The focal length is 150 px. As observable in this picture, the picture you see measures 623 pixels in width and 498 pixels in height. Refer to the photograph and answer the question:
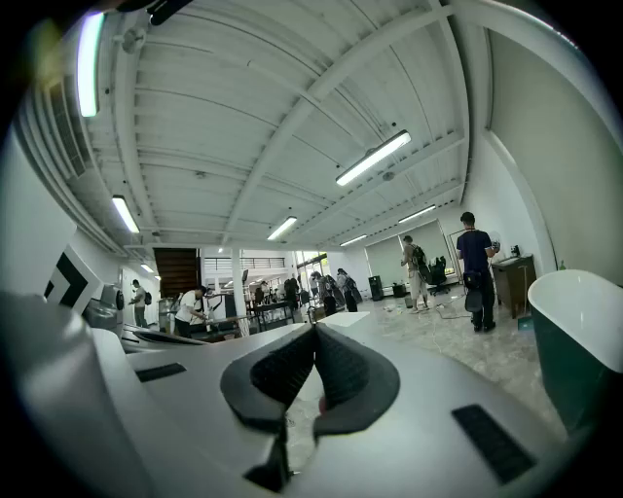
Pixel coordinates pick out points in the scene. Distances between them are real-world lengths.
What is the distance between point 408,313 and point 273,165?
422.1 centimetres

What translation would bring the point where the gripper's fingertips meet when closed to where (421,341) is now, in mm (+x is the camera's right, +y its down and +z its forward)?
(1557, 1282, 1552)

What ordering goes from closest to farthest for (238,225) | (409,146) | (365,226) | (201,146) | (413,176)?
(201,146), (409,146), (413,176), (238,225), (365,226)

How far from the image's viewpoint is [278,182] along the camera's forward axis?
7.767 ft

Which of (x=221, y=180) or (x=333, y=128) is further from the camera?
(x=221, y=180)

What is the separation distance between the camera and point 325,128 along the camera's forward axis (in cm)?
157.1

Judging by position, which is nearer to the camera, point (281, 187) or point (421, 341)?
point (421, 341)

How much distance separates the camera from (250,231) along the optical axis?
3774 millimetres

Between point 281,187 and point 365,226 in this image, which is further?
point 365,226

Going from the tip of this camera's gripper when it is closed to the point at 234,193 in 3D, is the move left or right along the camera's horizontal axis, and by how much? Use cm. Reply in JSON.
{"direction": "left", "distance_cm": 142.0}

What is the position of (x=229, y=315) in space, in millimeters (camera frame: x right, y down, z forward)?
(-2378, 1831, 3590)

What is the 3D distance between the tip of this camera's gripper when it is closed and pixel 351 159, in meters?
2.61

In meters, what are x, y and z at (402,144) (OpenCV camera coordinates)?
(1.127, -1.356, 1.478)

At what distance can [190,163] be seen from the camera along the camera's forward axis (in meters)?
1.50

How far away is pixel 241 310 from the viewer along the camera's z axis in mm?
3602

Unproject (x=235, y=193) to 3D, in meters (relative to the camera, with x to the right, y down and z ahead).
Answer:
(-1.410, -1.019, 2.341)

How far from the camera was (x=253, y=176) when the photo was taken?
1879mm

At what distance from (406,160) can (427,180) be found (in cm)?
135.6

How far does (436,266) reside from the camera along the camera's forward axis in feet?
13.49

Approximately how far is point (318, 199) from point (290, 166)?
109.7 cm

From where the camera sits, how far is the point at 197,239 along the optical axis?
10.834 ft

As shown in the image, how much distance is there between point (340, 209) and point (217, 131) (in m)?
2.64

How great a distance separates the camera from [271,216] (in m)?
3.33

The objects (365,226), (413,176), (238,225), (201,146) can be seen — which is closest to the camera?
(201,146)

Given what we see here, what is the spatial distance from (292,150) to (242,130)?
2.322ft

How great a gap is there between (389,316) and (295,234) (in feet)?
11.28

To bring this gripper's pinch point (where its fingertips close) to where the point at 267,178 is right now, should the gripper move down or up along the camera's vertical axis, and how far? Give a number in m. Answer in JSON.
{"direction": "up", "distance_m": 1.231}
